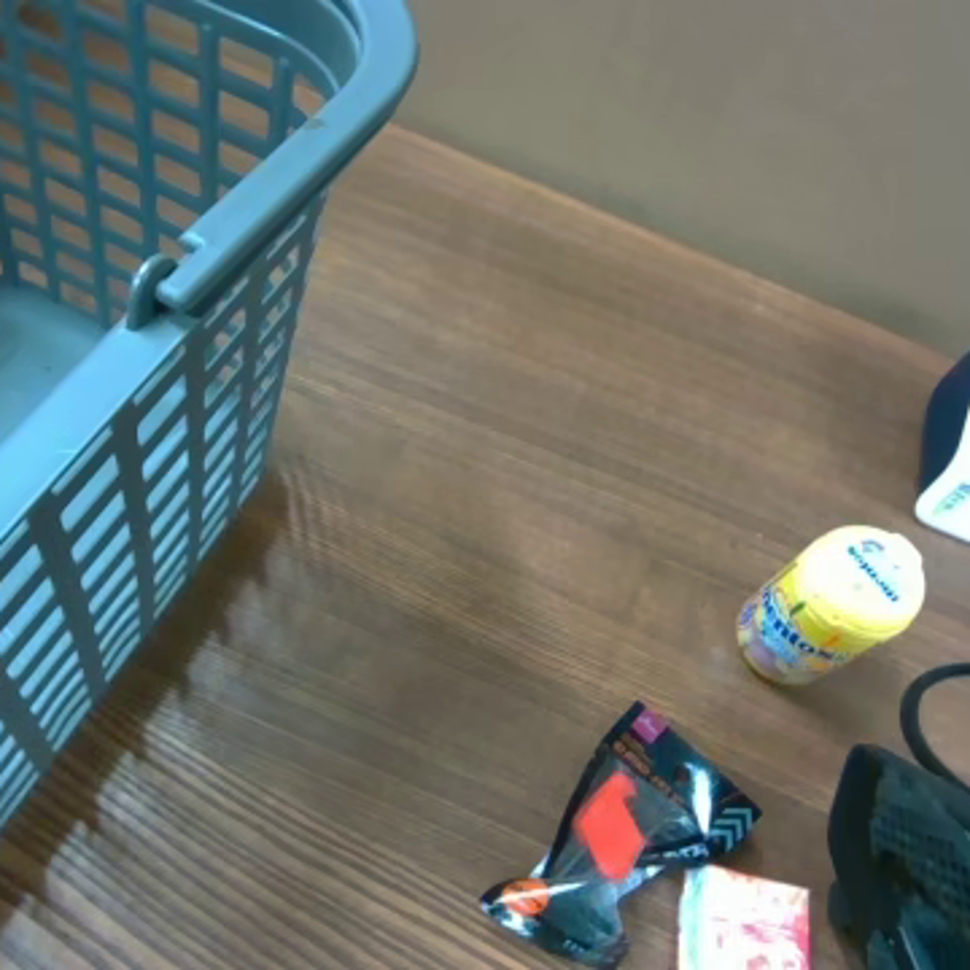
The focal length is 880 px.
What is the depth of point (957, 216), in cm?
59.5
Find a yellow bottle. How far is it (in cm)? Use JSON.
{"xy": [842, 602], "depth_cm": 42.4}
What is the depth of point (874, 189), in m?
0.606
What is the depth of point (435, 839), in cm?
42.7
